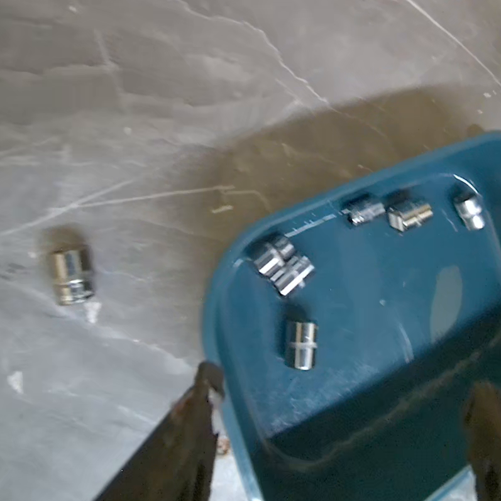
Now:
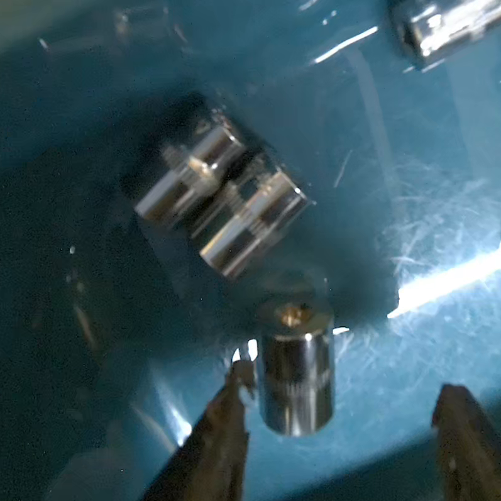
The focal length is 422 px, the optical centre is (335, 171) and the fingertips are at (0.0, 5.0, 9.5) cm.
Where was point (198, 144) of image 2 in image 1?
[278, 246]
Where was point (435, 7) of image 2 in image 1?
[357, 209]
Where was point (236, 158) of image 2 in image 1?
[290, 252]
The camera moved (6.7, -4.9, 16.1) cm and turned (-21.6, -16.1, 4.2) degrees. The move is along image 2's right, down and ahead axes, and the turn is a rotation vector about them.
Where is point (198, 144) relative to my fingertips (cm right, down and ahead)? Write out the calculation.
In image 1: (278, 246)
Lens distortion: small
Without the rotation = (278, 246) rotated by (21.6, 16.1, -4.2) degrees = (398, 84)
Disparity in x = 398 − 198 = 200 px
Pixels from centre = 398 − 335 = 63 px
Depth = (focal length × move right − pixels from centre × move ahead) ÷ disparity = (422 × 6.7 − 63 × 16.1) ÷ 200 = (2827.4 − 1014.3) ÷ 200 = 1813.1 ÷ 200 = 9.1 cm
Right of the camera = (x − centre x) × depth ÷ focal length = (198 − 335) × 9.1 ÷ 422 = -3.0 cm
Down from the camera = (y − centre y) × depth ÷ focal length = (144 − 171) × 9.1 ÷ 422 = -0.6 cm
Offset = (right, down, depth) − fingertips = (-3.0, -0.6, 9.1) − (0.0, 5.0, 9.5) = (-3.0, -5.6, -0.4) cm
Between the fingers? no
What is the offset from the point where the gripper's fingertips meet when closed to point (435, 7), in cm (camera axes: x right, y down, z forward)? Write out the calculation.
In image 1: (357, 209)
Lens distortion: small
Without the rotation = (357, 209) rotated by (21.6, 16.1, -4.2) degrees = (483, 36)
Disparity in x = 483 − 435 = 48 px
Pixels from centre = 483 − 335 = 148 px
Depth = (focal length × move right − pixels from centre × move ahead) ÷ disparity = (422 × 6.7 − 148 × 16.1) ÷ 48 = (2827.4 − 2382.8) ÷ 48 = 444.6 ÷ 48 = 9.3 cm
Right of the camera ≈ 2.2 cm
Down from the camera ≈ -3.4 cm
Offset = (right, down, depth) − fingertips = (2.2, -3.4, 9.3) − (0.0, 5.0, 9.5) = (2.2, -8.4, -0.2) cm
Between the fingers? no
